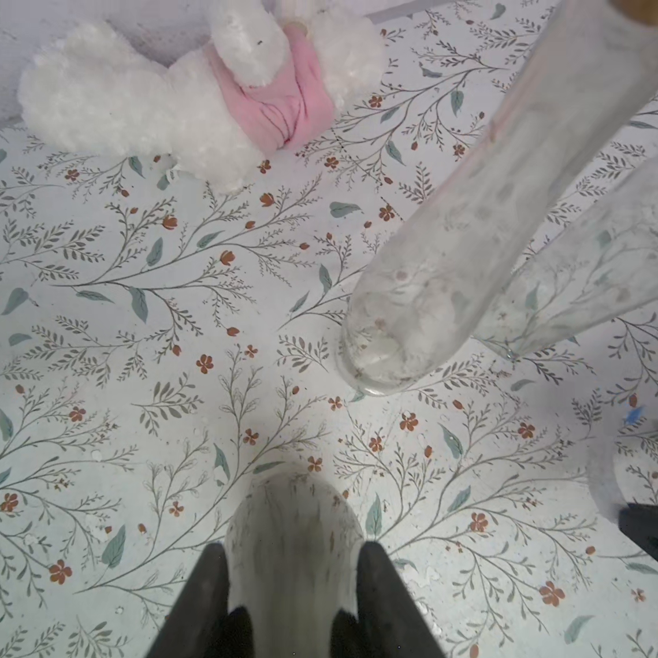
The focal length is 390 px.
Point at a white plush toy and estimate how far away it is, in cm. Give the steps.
Location: (254, 92)
Opposite edges: (32, 131), (386, 64)
Apparent span = sqrt((386 - 32)**2 + (131 - 64)**2) = 360 px
True span ~ 30.6 cm
Distance from the camera = focal length * true span / apparent span = 390 * 30.6 / 360 = 33.1 cm
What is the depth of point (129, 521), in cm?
33.9
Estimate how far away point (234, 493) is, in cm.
34.1
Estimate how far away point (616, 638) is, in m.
0.30
